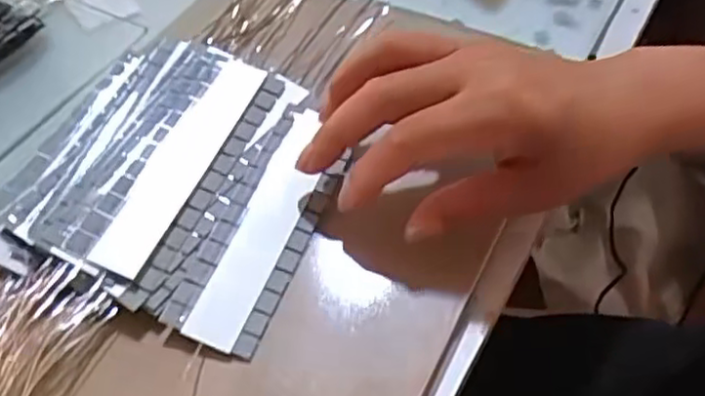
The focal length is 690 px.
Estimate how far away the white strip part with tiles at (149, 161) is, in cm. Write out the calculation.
Edges: (202, 47), (61, 256)
Actual span ≈ 11.7 cm
Span in pixels = √((202 - 61)² + (256 - 47)²) = 252 px
Depth = focal length · actual span / span in pixels = 690 · 11.7 / 252 = 32.0 cm
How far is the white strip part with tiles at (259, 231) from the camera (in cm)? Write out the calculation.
Edges: (317, 113), (201, 342)
Actual span ≈ 11.5 cm
Span in pixels = √((317 - 201)² + (342 - 113)²) = 257 px
Depth = focal length · actual span / span in pixels = 690 · 11.5 / 257 = 30.9 cm
